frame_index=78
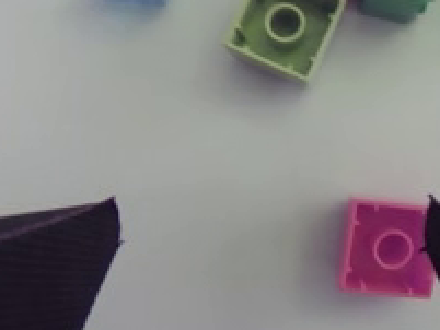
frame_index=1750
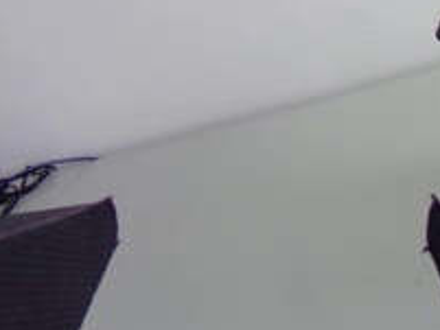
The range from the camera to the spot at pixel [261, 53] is 74.4 cm.
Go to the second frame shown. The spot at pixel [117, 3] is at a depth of 71.9 cm.
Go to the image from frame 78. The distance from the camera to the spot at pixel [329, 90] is 17.8 cm.
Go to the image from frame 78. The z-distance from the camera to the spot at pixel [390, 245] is 16.1 cm.
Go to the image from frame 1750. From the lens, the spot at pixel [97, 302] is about 48.1 cm away.
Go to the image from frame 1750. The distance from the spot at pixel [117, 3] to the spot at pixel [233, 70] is 20.9 cm.
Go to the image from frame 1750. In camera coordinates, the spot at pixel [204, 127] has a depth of 80.5 cm.
